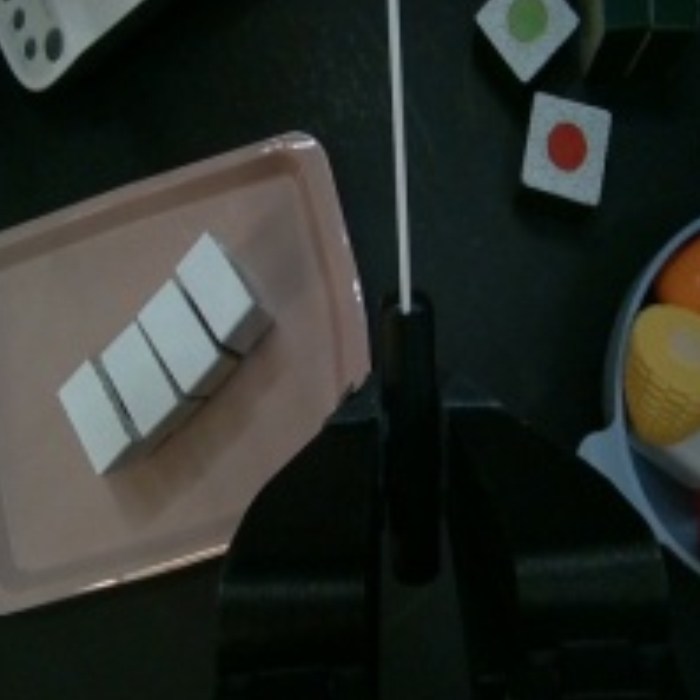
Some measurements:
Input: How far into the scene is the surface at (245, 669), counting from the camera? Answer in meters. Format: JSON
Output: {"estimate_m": 0.073}
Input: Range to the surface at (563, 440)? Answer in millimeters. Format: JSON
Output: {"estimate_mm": 257}
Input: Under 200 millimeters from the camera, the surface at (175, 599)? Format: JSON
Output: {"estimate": false}
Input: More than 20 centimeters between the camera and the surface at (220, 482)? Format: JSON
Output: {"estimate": true}
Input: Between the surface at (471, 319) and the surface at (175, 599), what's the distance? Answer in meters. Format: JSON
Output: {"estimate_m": 0.178}
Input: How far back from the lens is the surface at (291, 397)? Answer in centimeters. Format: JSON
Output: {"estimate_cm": 27.6}
